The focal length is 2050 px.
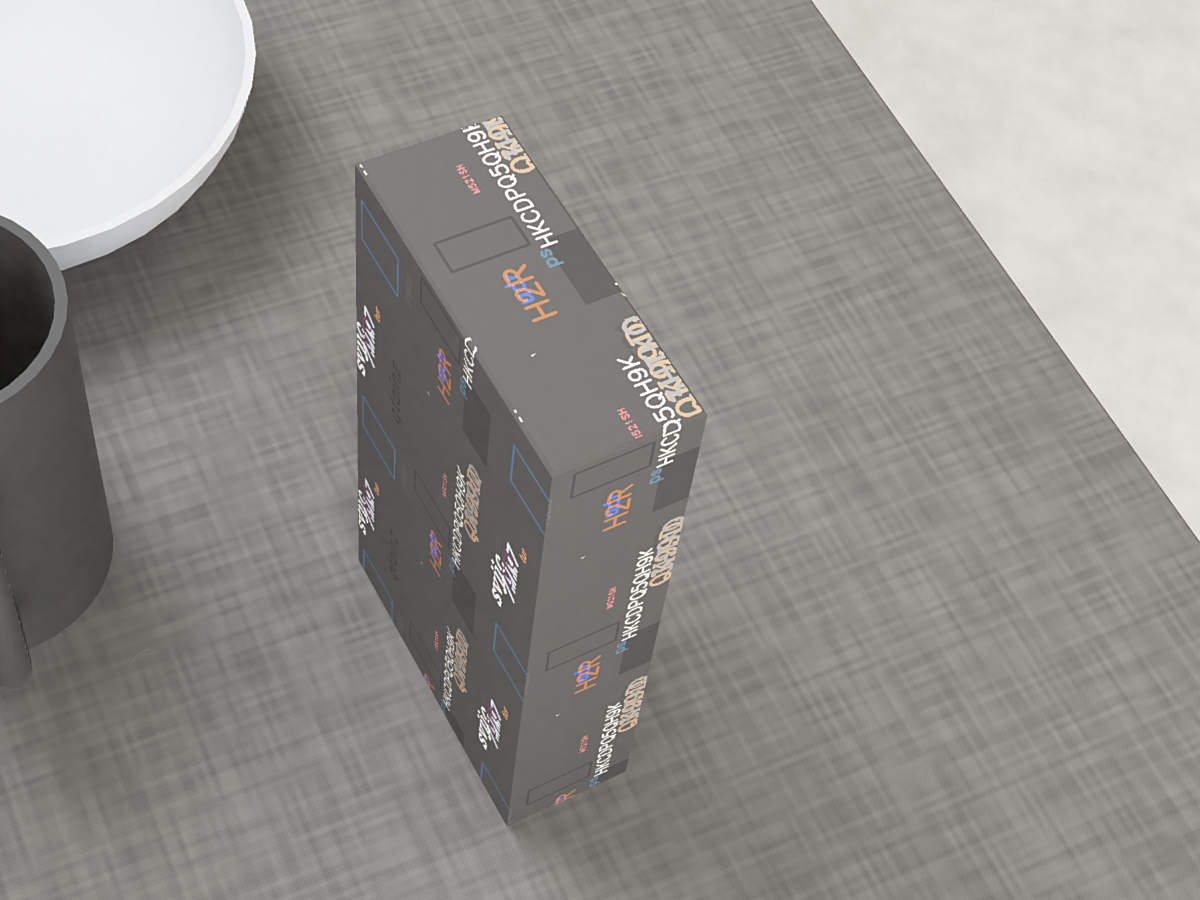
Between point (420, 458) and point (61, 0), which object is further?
point (61, 0)

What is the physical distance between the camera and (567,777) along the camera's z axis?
543 millimetres

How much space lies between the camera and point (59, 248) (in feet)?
1.940

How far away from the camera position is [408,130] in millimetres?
691

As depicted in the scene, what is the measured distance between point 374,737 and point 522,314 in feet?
0.565

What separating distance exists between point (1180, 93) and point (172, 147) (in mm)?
1318

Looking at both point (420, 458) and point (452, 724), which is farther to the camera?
point (452, 724)

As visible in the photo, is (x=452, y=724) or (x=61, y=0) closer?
(x=452, y=724)

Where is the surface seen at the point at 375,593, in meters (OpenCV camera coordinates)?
(-0.064, 0.041, 0.587)

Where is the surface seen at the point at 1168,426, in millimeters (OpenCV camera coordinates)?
(438, -18, 1581)

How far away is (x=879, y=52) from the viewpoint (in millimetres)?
1787

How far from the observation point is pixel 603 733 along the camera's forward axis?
0.532 metres

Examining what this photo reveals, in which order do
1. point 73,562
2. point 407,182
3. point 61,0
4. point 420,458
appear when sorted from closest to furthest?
point 407,182 → point 420,458 → point 73,562 → point 61,0

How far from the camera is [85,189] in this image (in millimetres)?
658

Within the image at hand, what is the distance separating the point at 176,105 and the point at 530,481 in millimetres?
300

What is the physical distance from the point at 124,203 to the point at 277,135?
0.196 feet

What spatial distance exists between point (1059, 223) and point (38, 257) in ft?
4.262

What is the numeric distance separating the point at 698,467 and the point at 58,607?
7.56 inches

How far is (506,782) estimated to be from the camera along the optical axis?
1.747 ft

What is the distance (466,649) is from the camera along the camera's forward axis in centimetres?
52.0

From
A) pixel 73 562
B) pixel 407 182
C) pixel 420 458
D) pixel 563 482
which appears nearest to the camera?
pixel 563 482

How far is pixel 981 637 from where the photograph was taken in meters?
0.598

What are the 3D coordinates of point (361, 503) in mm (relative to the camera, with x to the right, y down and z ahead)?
(-66, 15, 564)
